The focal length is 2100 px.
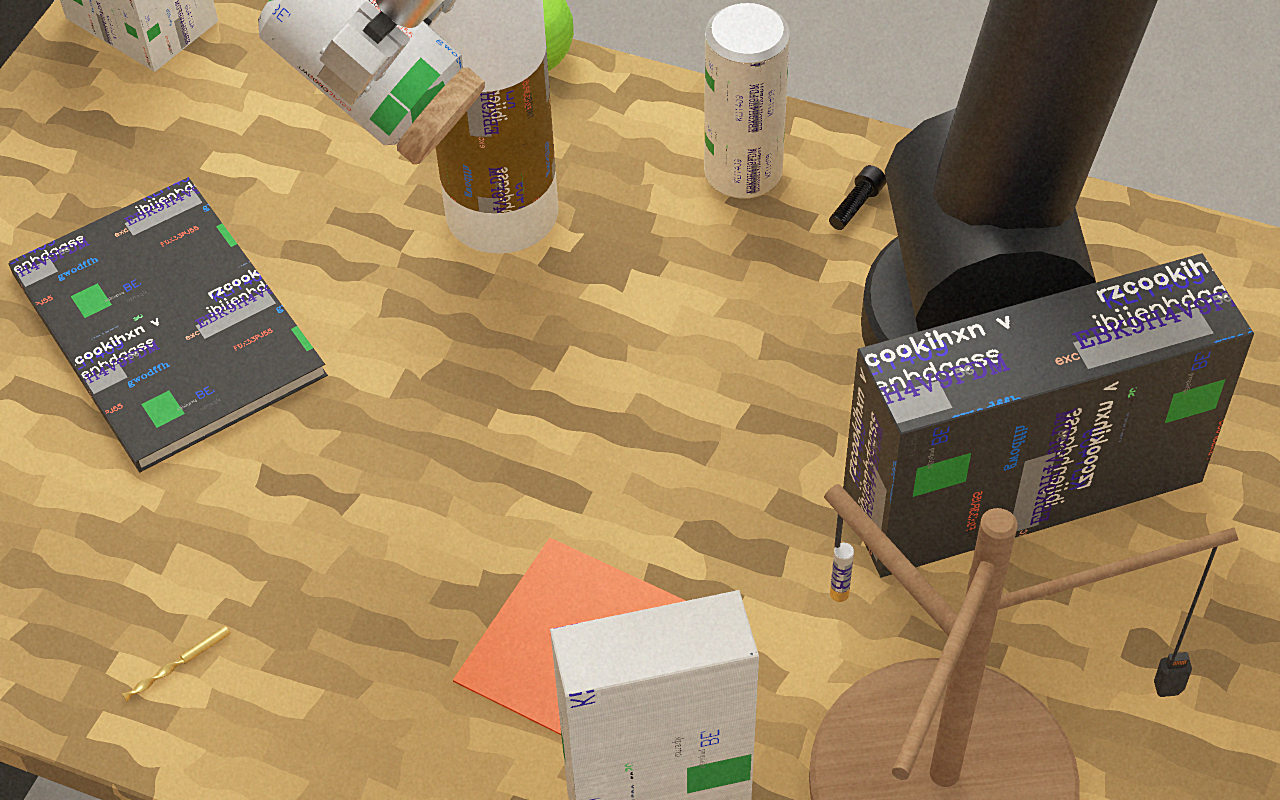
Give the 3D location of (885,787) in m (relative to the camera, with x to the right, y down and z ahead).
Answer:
(0.133, 0.210, 1.137)

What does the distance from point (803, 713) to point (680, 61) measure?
161.9cm

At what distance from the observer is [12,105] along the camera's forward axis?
147.4 centimetres

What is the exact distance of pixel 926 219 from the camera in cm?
123.1

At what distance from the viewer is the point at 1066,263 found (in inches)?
47.17

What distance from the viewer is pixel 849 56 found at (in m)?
2.68

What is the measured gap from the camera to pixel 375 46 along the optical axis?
3.381 feet

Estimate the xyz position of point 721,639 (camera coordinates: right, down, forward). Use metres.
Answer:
(0.039, 0.114, 1.002)

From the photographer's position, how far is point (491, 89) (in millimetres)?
1262

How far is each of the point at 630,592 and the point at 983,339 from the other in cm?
25.4

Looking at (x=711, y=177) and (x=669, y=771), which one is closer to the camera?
(x=669, y=771)

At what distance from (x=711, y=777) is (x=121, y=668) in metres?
0.36

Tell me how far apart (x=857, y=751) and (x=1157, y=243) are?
434 millimetres

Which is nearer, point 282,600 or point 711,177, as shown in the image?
point 282,600

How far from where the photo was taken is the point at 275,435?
1.30 metres

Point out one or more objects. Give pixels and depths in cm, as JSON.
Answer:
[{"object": "can", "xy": [745, 99], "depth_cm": 132.8}, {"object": "book", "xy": [166, 323], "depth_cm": 133.9}]

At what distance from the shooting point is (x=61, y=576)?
124.3 centimetres

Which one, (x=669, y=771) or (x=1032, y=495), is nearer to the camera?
(x=669, y=771)
